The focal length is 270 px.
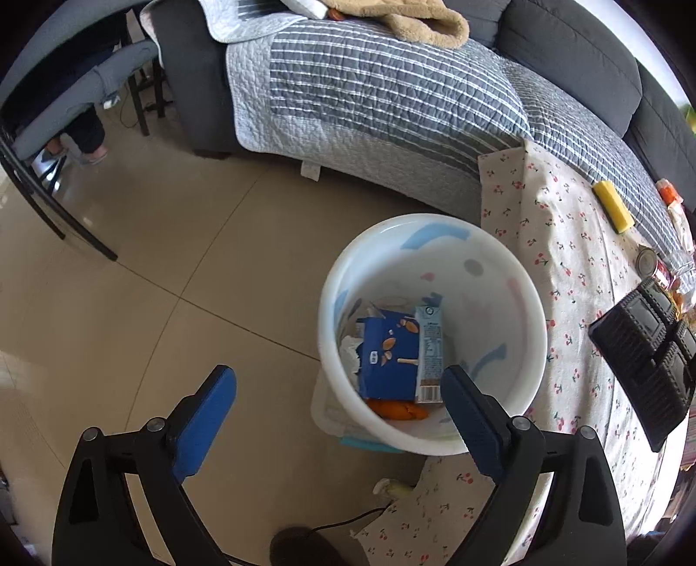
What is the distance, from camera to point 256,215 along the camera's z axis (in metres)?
0.554

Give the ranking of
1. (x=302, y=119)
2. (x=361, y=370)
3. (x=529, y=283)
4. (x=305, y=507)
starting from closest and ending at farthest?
(x=529, y=283) < (x=361, y=370) < (x=305, y=507) < (x=302, y=119)

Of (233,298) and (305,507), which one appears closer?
(305,507)

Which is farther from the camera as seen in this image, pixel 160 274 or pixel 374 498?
pixel 160 274

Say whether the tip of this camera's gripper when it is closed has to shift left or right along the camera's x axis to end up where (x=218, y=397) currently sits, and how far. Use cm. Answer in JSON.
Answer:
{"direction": "left", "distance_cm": 4.6}

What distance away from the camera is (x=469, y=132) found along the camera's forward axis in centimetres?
31.9

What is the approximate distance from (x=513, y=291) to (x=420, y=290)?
0.120m

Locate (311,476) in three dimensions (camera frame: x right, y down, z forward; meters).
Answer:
(-0.049, 0.308, 0.373)

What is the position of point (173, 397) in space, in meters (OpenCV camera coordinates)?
(-0.308, 0.191, 0.396)

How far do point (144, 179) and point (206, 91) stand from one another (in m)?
0.370

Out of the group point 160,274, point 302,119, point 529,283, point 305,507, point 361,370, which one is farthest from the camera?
point 160,274

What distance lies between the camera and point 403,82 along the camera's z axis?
0.296 meters

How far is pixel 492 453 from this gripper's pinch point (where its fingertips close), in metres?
0.085

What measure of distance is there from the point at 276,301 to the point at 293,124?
337mm

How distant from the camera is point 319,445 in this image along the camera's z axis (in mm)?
396

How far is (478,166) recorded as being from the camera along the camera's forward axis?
0.362m

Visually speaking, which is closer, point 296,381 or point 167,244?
point 296,381

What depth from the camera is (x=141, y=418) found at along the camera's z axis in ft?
1.208

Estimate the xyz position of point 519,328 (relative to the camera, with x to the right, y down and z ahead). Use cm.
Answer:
(15.5, 3.0, 19.2)

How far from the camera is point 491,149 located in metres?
0.323

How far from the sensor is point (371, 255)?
0.212 meters

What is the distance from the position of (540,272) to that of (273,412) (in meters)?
0.429

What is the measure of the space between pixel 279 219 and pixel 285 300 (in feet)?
0.615

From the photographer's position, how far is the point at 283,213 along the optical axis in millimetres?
561

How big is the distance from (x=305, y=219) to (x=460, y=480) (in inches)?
21.05

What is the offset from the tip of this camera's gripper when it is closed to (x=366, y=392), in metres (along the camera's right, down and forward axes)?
(0.028, 0.068, 0.136)

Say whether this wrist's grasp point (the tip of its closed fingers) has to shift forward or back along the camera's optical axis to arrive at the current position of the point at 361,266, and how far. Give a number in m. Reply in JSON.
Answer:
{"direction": "forward", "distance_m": 0.081}
